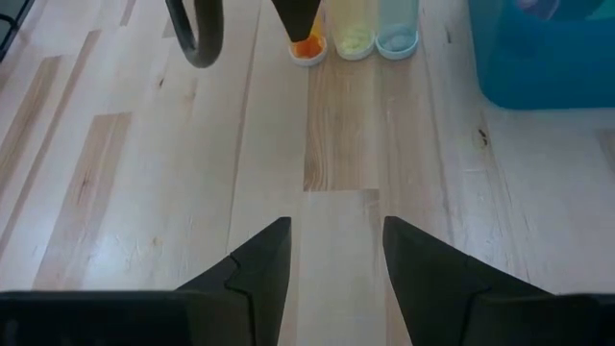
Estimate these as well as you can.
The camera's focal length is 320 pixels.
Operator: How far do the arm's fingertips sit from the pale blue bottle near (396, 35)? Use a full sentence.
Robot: Right now, the pale blue bottle near (396, 35) is 147 mm from the gripper tips.
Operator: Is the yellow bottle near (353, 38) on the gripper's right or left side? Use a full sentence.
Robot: Relative to the end effector, the yellow bottle near (353, 38) falls on the right.
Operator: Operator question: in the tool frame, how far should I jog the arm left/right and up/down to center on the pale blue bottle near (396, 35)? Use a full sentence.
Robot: Aligning the claw with the pale blue bottle near (396, 35) in gripper coordinates takes 44 mm right and 70 mm up.
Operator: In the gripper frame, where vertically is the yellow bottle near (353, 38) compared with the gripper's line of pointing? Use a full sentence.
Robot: To bring the jaws onto the yellow bottle near (353, 38) vertically in the wrist view, the gripper should travel 68 mm up.
